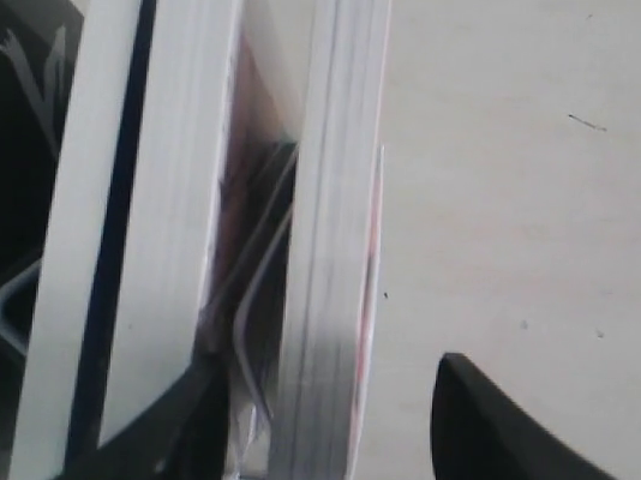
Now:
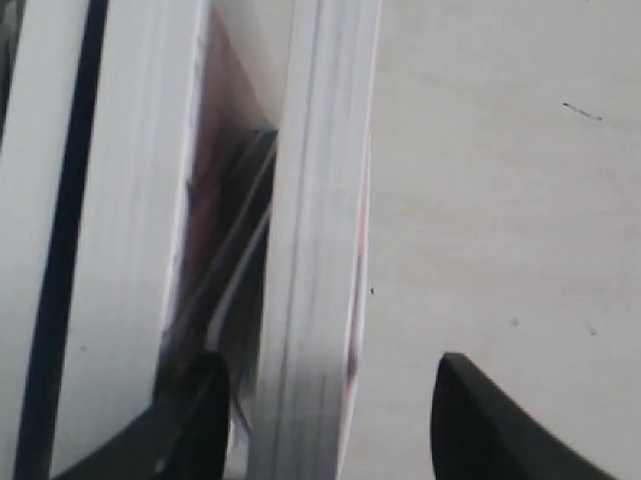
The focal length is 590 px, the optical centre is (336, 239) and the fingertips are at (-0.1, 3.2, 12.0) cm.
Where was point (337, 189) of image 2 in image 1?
[351, 185]
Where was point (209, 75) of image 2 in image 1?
[238, 90]
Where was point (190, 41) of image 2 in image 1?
[224, 56]
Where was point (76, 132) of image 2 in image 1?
[125, 136]
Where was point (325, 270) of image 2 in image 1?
[340, 257]
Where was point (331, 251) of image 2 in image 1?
[346, 241]
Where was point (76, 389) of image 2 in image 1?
[123, 363]
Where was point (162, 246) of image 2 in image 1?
[199, 235]
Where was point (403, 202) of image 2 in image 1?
[415, 210]
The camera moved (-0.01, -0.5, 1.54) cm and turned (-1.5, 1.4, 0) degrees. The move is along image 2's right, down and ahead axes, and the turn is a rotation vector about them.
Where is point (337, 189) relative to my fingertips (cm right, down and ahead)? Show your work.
Match in image 1: (351, 185)
Lens distortion: small, but the parallax is too slight for a reliable depth
Depth ≈ 10.8 cm
Right of the camera = (x - centre x) * depth / focal length = (337 - 336) * 10.8 / 590 = 0.0 cm
Down from the camera = (y - centre y) * depth / focal length = (189 - 239) * 10.8 / 590 = -0.9 cm
Offset = (right, down, depth) - fingertips = (0.0, -0.9, 10.8) - (-0.1, 3.2, 12.0) = (0.1, -4.1, -1.2) cm
Between the fingers? no
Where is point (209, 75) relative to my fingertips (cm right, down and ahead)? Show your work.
Match in image 1: (238, 90)
Lens distortion: small
With the camera's turn undone = (238, 90) rotated by (1.5, -1.4, 0) degrees = (222, 73)
Parallax in x = 222 - 209 = 13 px
Pixels from centre = 222 - 336 = -114 px
Depth = (focal length * move right - pixels from centre * move ahead) / parallax = (590 * (-0.01) - (-114) * 1.54) / 13 = (-5.9 - (-175.56)) / 13 = 169.66 / 13 = 13.1 cm
Right of the camera = (x - centre x) * depth / focal length = (209 - 336) * 13.1 / 590 = -2.8 cm
Down from the camera = (y - centre y) * depth / focal length = (75 - 239) * 13.1 / 590 = -3.6 cm
Offset = (right, down, depth) - fingertips = (-2.8, -3.6, 13.1) - (-0.1, 3.2, 12.0) = (-2.7, -6.8, 1.1) cm
Between the fingers? no
